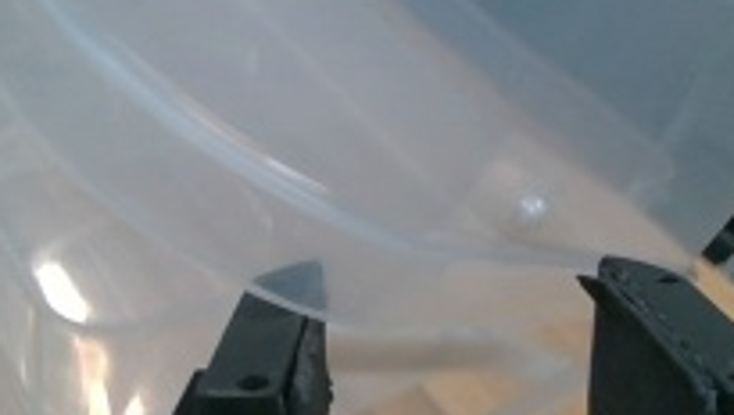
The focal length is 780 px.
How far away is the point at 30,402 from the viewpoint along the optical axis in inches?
9.79

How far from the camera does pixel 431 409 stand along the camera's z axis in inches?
11.53

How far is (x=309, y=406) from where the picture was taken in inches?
3.33

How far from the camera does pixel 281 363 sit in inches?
3.17

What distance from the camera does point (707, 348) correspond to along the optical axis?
0.261 feet

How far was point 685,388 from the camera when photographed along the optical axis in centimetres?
7.7
